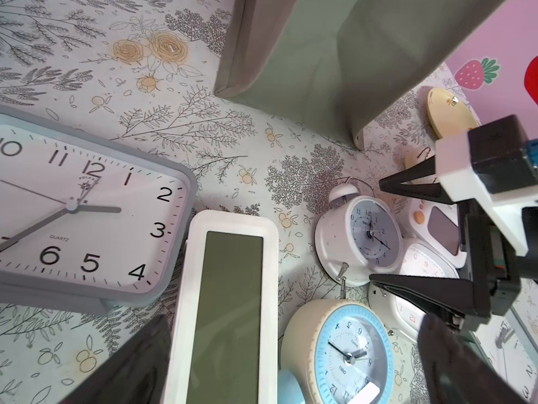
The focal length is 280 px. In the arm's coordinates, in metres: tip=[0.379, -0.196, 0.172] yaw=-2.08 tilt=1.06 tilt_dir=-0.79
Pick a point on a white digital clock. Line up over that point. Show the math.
White digital clock: pixel (224, 309)
Spot straight below the gripper: (223, 330)
Gap right in the picture ≈ -0.001 m
Gap up in the picture ≈ 0.012 m
Picture right, in the arm's axes = (cos(yaw), sin(yaw)) = (cos(-2.08), sin(-2.08)) = (-0.487, -0.873)
Picture up, in the arm's axes = (-sin(yaw), cos(yaw)) = (0.873, -0.487)
Move = gap right · picture right + gap up · picture up = -0.001 · (-0.487, -0.873) + 0.012 · (0.873, -0.487) = (0.011, -0.005) m
New position = tip + move = (0.379, -0.196) + (0.011, -0.005) = (0.390, -0.201) m
Length of the move = √(0.011² + (-0.005)²) = 0.012 m
Lined up already (within 0.02 m)? 0.012 < 0.02, so yes
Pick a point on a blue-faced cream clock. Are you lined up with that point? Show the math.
Blue-faced cream clock: pixel (343, 353)
Spot straight below the gripper: (223, 330)
Gap right in the picture ≈ 0.105 m
Gap up in the picture ≈ -0.014 m
Picture right, in the arm's axes = (cos(yaw), sin(yaw)) = (cos(-2.08), sin(-2.08)) = (-0.487, -0.873)
Picture up, in the arm's axes = (-sin(yaw), cos(yaw)) = (0.873, -0.487)
Move = gap right · picture right + gap up · picture up = 0.105 · (-0.487, -0.873) + (-0.014) · (0.873, -0.487) = (-0.063, -0.085) m
New position = tip + move = (0.379, -0.196) + (-0.063, -0.085) = (0.316, -0.281) m
Length of the move = √((-0.063)² + (-0.085)²) = 0.106 m
Lined up (within 0.02 m)? 0.106 ≥ 0.02, so no
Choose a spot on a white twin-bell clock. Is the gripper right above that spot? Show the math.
White twin-bell clock: pixel (362, 237)
Spot straight below the gripper: (223, 330)
Gap right in the picture ≈ 0.129 m
Gap up in the picture ≈ 0.077 m
Picture right, in the arm's axes = (cos(yaw), sin(yaw)) = (cos(-2.08), sin(-2.08)) = (-0.487, -0.873)
Picture up, in the arm's axes = (-sin(yaw), cos(yaw)) = (0.873, -0.487)
Move = gap right · picture right + gap up · picture up = 0.129 · (-0.487, -0.873) + 0.077 · (0.873, -0.487) = (0.004, -0.150) m
New position = tip + move = (0.379, -0.196) + (0.004, -0.150) = (0.383, -0.346) m
Length of the move = √(0.004² + (-0.150)²) = 0.150 m
Lined up (within 0.02 m)? 0.150 ≥ 0.02, so no
